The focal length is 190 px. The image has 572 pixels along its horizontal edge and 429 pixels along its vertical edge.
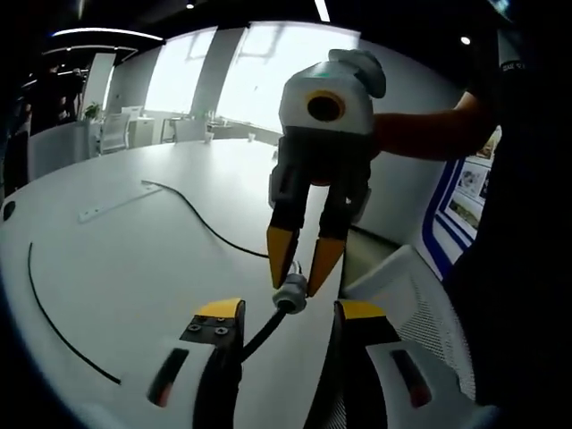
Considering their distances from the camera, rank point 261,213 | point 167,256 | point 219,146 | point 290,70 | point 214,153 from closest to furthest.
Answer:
point 167,256
point 261,213
point 214,153
point 219,146
point 290,70

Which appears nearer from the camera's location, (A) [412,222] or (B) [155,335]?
(B) [155,335]

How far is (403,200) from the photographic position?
6.664 ft

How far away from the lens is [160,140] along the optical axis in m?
2.710

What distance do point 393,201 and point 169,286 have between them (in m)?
2.394

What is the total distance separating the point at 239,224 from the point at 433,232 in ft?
6.524

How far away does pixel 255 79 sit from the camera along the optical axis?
86.27 inches

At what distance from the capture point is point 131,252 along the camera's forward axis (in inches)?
10.35

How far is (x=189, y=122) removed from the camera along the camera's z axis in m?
1.270

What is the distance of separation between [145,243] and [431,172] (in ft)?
8.398

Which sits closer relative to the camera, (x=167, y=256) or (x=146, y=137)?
(x=167, y=256)

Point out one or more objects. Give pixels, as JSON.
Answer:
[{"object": "pale cable gland", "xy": [290, 292]}, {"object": "black cable", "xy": [261, 338]}]

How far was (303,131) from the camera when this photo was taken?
0.145m

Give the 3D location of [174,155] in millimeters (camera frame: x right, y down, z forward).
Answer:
(-599, -319, 827)

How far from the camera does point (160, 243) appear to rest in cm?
31.5

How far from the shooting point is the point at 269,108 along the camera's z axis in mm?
2291

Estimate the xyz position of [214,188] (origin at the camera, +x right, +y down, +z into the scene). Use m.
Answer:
(-0.259, -0.099, 0.615)

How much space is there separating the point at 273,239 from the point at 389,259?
10.19 inches
